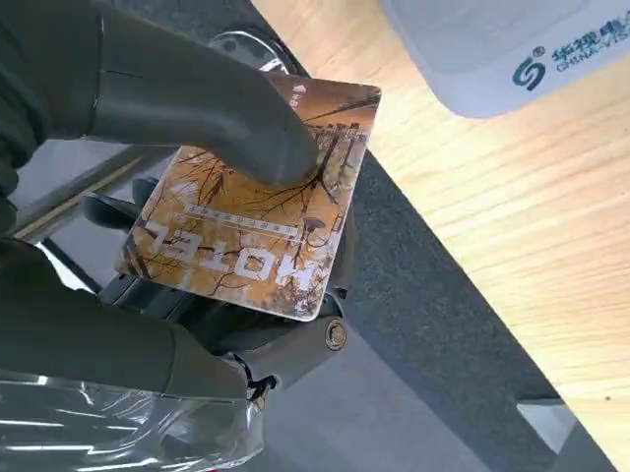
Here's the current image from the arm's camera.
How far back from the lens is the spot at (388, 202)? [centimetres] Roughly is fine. About 112 cm.
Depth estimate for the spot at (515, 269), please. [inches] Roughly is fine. Its depth is about 9 in.
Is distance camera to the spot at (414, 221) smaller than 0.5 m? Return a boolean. false
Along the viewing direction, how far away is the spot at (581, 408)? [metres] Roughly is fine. I'd say 0.27 m.
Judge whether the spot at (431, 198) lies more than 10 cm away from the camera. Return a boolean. true
